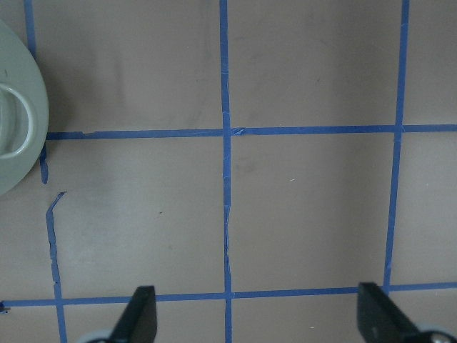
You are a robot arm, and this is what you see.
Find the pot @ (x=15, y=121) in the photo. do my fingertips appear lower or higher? Lower
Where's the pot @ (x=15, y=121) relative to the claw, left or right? Left
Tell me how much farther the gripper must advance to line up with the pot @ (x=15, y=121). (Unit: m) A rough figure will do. Approximately 0.18 metres
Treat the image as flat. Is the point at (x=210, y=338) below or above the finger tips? Below
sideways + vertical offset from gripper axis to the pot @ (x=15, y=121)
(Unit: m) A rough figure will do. 0.23 metres to the left / 0.09 metres up
